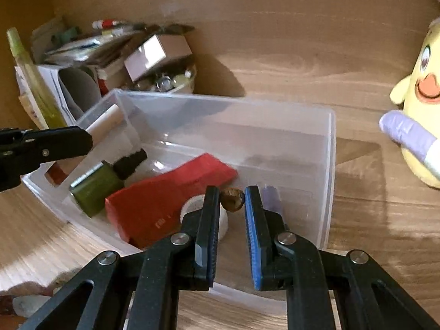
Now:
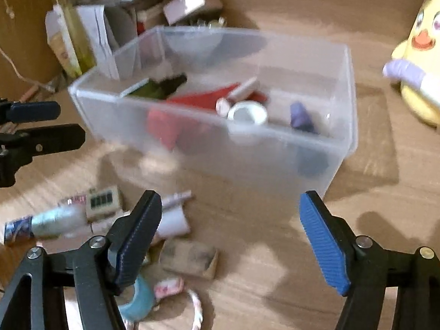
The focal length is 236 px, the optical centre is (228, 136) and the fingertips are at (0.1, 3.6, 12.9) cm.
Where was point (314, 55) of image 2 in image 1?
[291, 124]
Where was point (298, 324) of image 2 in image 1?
out of view
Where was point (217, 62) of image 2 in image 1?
[187, 121]
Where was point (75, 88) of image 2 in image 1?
[28, 179]
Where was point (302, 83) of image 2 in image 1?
[279, 154]
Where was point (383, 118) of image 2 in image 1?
[378, 187]
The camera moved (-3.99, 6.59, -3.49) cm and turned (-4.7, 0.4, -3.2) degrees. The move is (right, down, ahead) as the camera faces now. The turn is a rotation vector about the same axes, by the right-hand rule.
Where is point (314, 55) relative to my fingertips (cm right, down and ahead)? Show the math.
Same point in image 1: (291, 124)
Lens distortion: too large to triangulate
Depth ≈ 24.3 cm
Right of the camera ≈ 9.7 cm
Down from the camera ≈ -9.1 cm
Offset = (right, down, depth) - fingertips = (9.7, -9.1, 24.3) - (0.1, 3.6, 12.9) = (9.6, -12.7, 11.4) cm
Between the fingers? no
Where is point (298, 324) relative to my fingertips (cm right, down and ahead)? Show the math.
Same point in image 1: out of view, so can't triangulate
Depth ≈ 11.2 cm
Right of the camera ≈ 4.6 cm
Down from the camera ≈ 12.3 cm
Offset = (right, down, depth) - fingertips = (4.6, 12.3, 11.2) - (0.1, 3.6, 12.9) = (4.5, 8.7, -1.7) cm
Between the fingers? no
